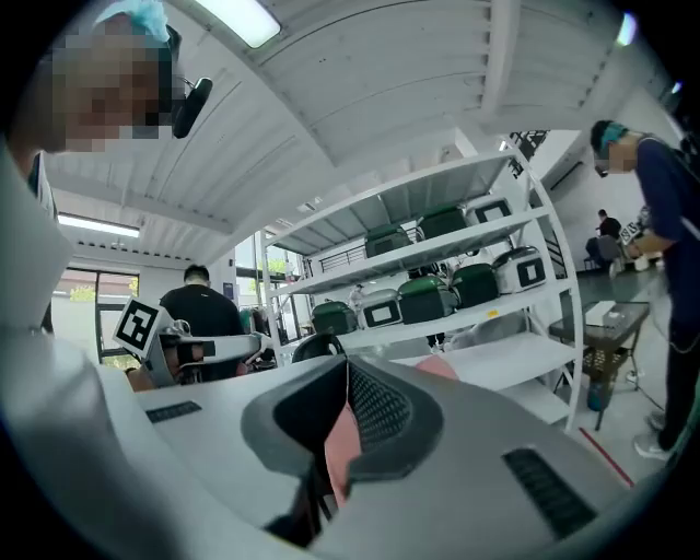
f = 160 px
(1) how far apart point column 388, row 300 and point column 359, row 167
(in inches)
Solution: 55.8 inches.
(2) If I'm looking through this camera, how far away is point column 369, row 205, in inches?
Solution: 41.8 inches.
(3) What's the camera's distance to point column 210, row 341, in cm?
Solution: 15.2 centimetres.
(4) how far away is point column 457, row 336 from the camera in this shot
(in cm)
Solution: 127.0 centimetres.
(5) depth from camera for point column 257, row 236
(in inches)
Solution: 193.0 inches.
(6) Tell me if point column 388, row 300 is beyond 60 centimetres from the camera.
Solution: Yes.
